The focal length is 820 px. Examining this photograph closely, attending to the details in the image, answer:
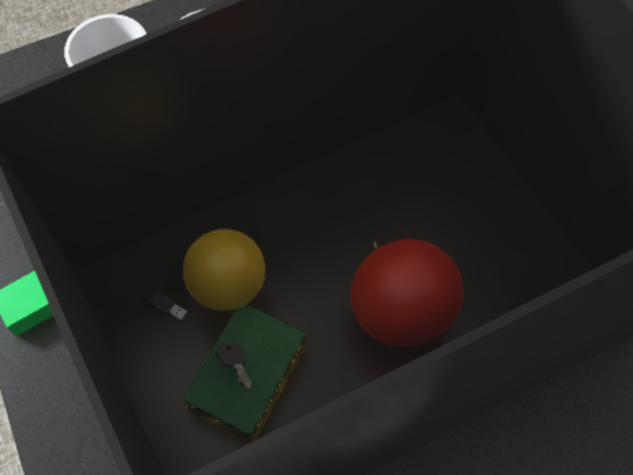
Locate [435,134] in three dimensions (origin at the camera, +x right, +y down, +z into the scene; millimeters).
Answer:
(102, -88, 731)

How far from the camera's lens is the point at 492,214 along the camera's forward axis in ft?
2.279

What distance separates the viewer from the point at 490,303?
65.8cm

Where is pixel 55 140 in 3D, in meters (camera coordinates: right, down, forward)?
(-0.170, -0.063, 0.529)

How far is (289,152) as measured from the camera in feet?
2.256

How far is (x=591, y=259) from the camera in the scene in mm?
667

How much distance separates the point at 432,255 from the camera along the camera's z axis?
1.940 feet

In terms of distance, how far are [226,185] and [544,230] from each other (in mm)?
262

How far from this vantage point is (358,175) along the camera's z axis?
0.712 metres

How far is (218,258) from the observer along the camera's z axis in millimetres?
583

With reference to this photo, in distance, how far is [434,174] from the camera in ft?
2.338

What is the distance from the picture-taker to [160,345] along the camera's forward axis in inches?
25.15

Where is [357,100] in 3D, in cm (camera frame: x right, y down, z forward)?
(3.2, -11.0, 67.6)
